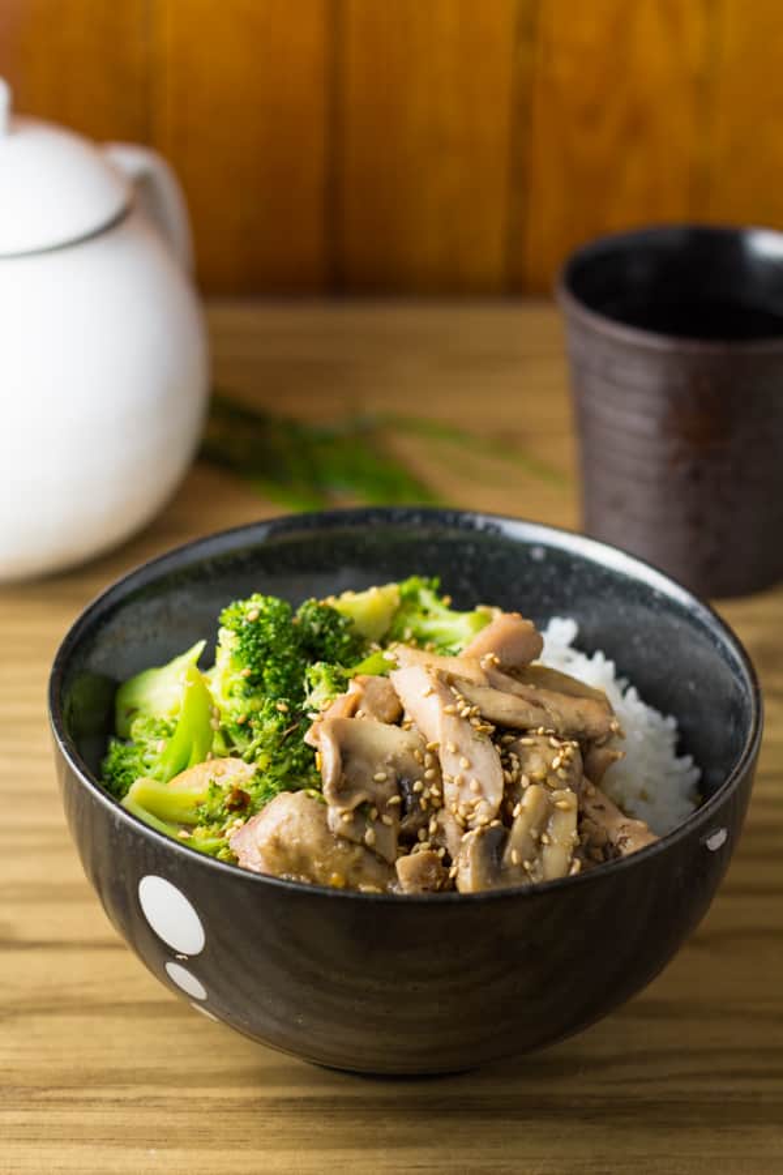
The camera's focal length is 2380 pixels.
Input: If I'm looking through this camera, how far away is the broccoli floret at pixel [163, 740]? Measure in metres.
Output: It's roughly 0.554 m from the lens.
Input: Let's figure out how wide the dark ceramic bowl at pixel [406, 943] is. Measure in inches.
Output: That'd be about 5.5 in.
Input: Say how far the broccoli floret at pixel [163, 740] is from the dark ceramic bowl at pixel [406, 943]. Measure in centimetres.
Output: approx 10.9 cm
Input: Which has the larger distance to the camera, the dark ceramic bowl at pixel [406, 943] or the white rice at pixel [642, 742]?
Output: It's the white rice.
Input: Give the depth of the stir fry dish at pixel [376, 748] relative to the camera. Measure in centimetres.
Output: Its depth is about 50.7 cm.
